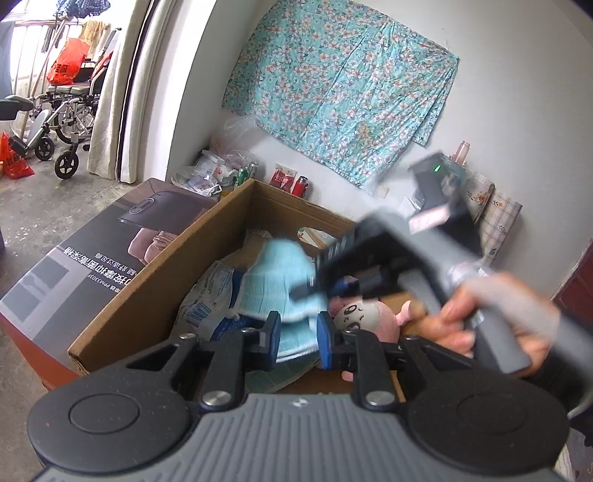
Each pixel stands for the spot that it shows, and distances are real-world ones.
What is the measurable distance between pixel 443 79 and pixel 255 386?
2027 millimetres

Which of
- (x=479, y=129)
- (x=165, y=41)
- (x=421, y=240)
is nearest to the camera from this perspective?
(x=421, y=240)

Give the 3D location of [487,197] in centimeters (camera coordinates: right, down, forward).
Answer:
(133.3, -39.4, 162.3)

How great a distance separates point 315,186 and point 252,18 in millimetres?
1314

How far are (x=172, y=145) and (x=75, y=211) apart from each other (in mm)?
639

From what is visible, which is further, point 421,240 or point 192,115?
point 192,115

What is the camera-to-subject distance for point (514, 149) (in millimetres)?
1519

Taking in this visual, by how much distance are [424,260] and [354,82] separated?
1.746 m

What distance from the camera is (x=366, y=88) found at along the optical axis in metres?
1.547

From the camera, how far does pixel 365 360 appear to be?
0.266 feet

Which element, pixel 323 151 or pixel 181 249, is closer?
pixel 181 249

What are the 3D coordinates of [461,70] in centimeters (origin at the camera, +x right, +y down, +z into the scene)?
(110.9, -125.4, 136.0)

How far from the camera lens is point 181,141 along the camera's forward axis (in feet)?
4.624

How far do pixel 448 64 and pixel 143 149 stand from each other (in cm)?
201.9

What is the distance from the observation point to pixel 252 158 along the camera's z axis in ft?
6.111

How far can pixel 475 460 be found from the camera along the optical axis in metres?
0.035

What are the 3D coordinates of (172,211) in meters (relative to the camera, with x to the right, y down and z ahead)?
(-0.288, -0.092, 0.576)

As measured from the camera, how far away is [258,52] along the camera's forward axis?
1.465 meters

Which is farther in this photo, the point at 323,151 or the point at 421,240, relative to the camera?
the point at 323,151

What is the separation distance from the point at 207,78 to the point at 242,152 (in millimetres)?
625

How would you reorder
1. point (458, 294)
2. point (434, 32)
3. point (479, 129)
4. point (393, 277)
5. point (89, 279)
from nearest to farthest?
point (458, 294)
point (393, 277)
point (89, 279)
point (434, 32)
point (479, 129)

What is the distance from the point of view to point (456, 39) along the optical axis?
1.246 metres

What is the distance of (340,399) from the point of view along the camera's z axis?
61 mm
